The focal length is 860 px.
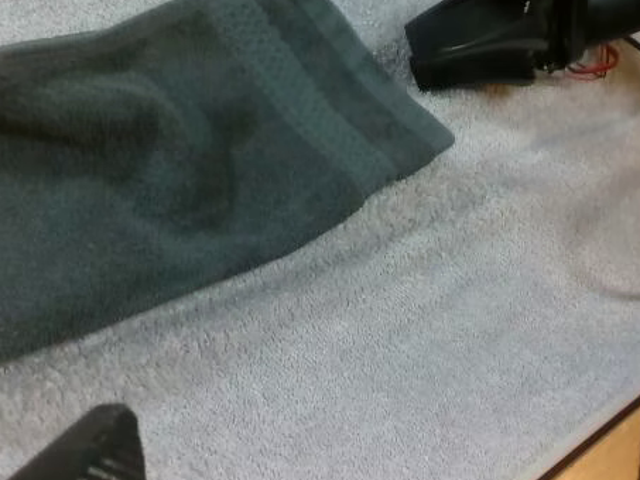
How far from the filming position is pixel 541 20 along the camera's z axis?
17.66 inches

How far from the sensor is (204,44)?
1.505ft

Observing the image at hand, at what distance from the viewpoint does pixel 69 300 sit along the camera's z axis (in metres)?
0.380

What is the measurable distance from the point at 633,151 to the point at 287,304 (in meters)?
0.296

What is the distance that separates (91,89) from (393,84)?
0.586ft

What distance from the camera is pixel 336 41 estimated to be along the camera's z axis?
1.640ft

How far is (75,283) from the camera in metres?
0.384

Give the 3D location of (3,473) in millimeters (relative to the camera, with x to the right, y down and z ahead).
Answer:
(-124, 92, 348)

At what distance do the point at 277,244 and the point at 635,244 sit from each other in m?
0.255

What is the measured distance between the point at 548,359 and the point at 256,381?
0.179m

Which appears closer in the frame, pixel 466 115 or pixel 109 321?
pixel 109 321

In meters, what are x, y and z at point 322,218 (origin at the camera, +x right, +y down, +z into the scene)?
(0.001, -0.011, 0.448)

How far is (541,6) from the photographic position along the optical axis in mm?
443

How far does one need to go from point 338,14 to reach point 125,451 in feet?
1.445

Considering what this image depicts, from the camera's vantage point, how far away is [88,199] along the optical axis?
40.1cm

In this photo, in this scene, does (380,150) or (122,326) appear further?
(380,150)

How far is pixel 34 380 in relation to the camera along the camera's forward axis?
14.37 inches

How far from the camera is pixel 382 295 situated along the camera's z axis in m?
0.453

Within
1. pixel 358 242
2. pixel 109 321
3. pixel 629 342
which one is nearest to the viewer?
pixel 109 321

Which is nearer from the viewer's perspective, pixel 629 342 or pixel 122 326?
pixel 122 326

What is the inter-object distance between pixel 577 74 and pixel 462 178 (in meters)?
0.146

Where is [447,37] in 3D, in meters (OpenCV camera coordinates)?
(0.071, -0.114, 0.480)

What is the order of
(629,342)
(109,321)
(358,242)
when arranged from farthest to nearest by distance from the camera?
(629,342)
(358,242)
(109,321)
